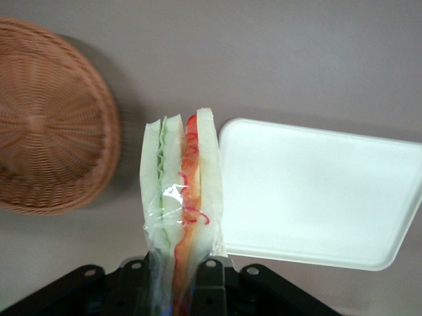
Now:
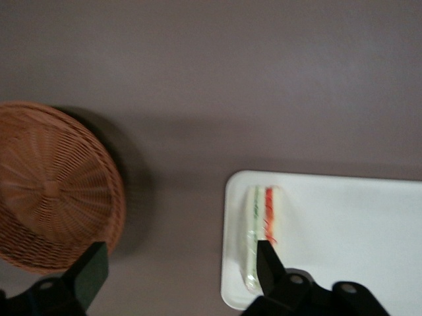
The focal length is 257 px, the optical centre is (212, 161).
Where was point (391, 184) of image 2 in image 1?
[365, 141]
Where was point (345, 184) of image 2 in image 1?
[327, 138]
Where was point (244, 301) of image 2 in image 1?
[226, 247]
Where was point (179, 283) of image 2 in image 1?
hidden
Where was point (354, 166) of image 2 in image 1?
[337, 123]
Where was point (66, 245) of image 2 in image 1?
[49, 186]
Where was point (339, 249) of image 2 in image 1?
[315, 199]
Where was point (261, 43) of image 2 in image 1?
out of view
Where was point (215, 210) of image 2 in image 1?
hidden
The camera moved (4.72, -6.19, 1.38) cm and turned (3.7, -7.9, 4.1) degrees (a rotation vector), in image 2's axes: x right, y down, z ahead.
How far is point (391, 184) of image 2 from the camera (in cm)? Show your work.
Match in image 1: (365, 141)
Lens distortion: small
With the camera's turn undone = (365, 141) rotated by (-3.7, 7.9, -4.1) degrees = (415, 143)
Parallax in y = 143 − 184 = -41 px
Pixels from centre = 143 − 161 = -18 px
Depth = (focal length × move down − pixels from centre × move ahead) / parallax = (257 × (-6.19) − (-18) × 1.38) / (-41) = (-1590.83 − (-24.84)) / (-41) = -1565.99 / (-41) = 38.2 cm
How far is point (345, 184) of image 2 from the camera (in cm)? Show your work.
Match in image 1: (327, 138)
Lens distortion: small
With the camera's turn undone = (327, 138) rotated by (-3.7, 7.9, -4.1) degrees = (370, 144)
Parallax in y = 144 − 184 = -40 px
Pixels from centre = 144 − 161 = -17 px
Depth = (focal length × move down − pixels from centre × move ahead) / parallax = (257 × (-6.19) − (-17) × 1.38) / (-40) = (-1590.83 − (-23.46)) / (-40) = -1567.37 / (-40) = 39.2 cm
